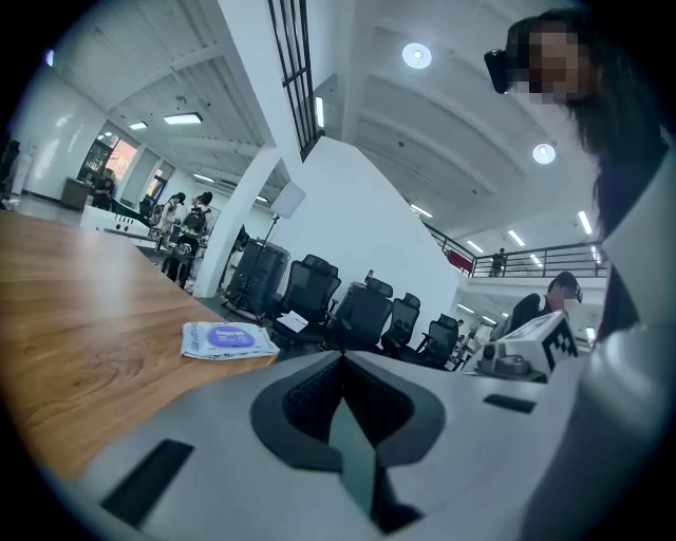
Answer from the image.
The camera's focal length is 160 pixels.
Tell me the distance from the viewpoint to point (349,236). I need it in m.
The camera is separated from point (349,236) by 2.7 m.
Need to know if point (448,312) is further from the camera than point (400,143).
No.
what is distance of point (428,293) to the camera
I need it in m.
Seen from the camera, point (428,293) lies at a depth of 2.9 m.
